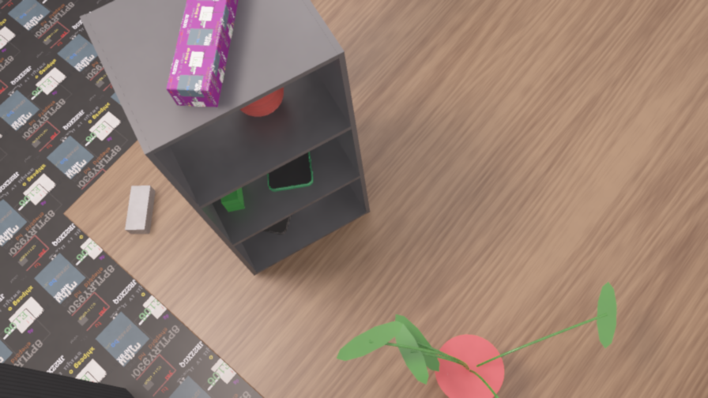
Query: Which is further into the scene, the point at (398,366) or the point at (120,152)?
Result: The point at (120,152).
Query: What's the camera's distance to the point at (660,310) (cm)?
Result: Approximately 109.8 cm.
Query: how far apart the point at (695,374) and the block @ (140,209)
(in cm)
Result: Approximately 103.5 cm.
